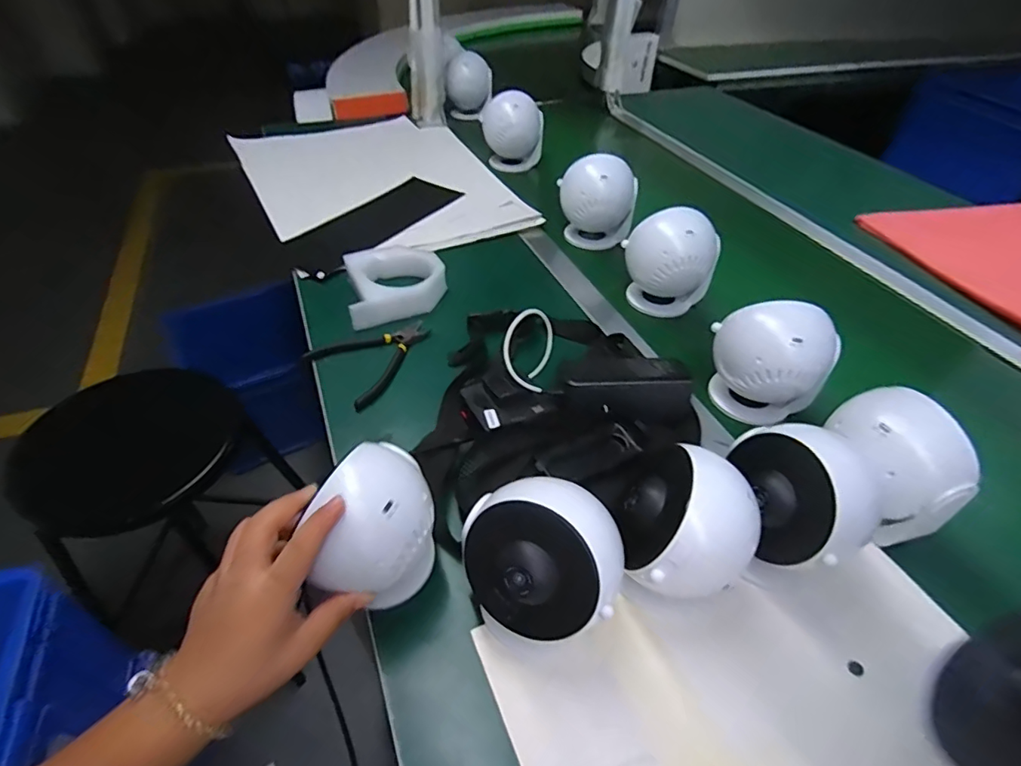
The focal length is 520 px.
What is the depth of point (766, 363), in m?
0.493
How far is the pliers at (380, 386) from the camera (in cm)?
60.3
